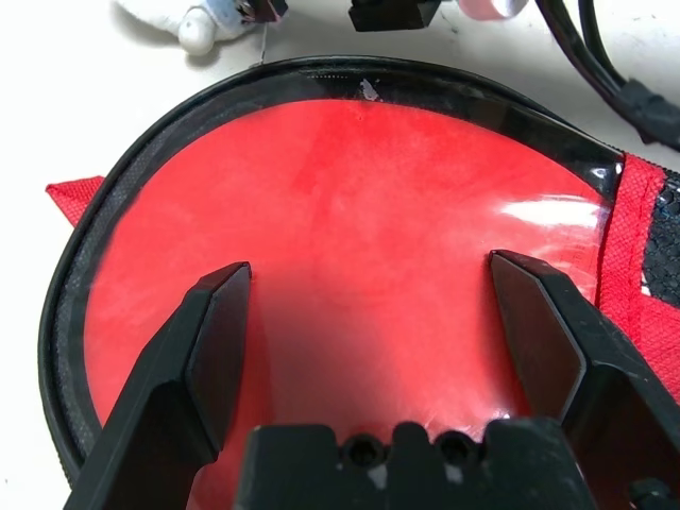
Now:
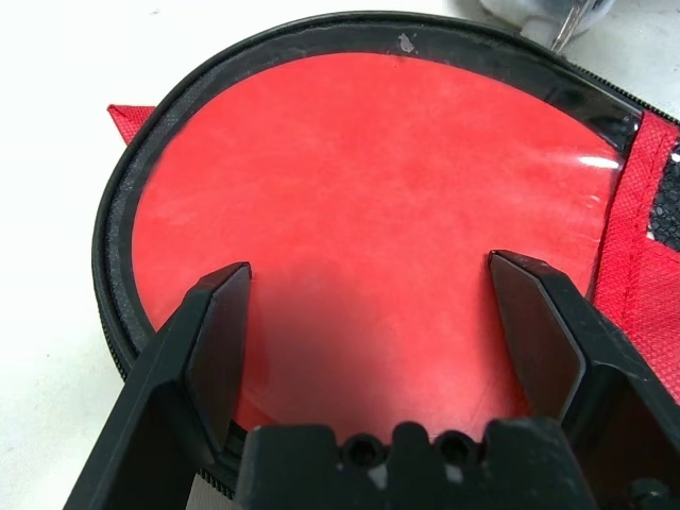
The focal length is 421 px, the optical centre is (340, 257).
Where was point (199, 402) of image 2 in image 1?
on the gripper
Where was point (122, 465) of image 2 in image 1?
on the gripper
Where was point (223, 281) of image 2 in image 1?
on the gripper
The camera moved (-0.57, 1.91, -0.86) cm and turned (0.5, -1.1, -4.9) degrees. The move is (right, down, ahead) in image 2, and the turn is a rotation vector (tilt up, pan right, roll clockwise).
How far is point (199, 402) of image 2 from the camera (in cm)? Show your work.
Same point in image 1: it moves with the camera, so can't triangulate
Depth by eye ~ 7.9 cm
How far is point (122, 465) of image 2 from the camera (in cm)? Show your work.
Same point in image 1: it moves with the camera, so can't triangulate
Depth by eye ~ 6.2 cm
